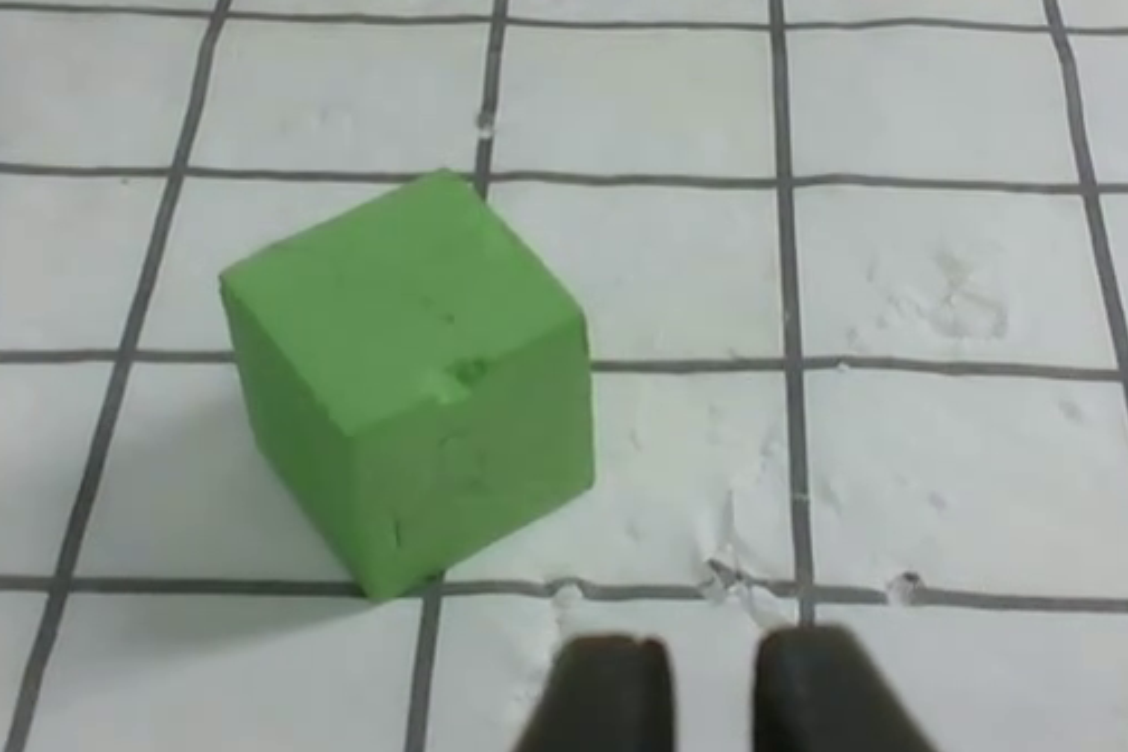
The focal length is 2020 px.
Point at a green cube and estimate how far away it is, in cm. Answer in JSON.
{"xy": [406, 318], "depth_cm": 24.9}
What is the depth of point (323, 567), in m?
0.266
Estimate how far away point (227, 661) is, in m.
0.255
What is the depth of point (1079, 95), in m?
0.335
